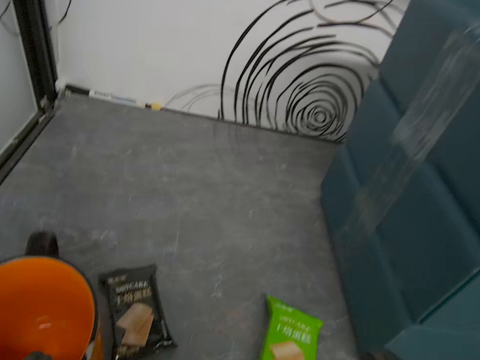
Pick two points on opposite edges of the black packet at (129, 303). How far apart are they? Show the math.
True size ≈ 7.2 cm
Edge pixels: (121, 269), (143, 356)
Size in pixels = √((143 - 121)² + (356 - 269)²) = 90 px
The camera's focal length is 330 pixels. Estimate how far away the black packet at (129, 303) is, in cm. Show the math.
Distance from the camera = focal length · true size / size in pixels = 330 · 7.2 / 90 = 26.4 cm
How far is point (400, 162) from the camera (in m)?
0.263
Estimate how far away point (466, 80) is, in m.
0.207
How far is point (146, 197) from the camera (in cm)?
37.3
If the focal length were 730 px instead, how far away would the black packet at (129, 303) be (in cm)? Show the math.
Distance from the camera = focal length · true size / size in pixels = 730 · 7.2 / 90 = 58.4 cm
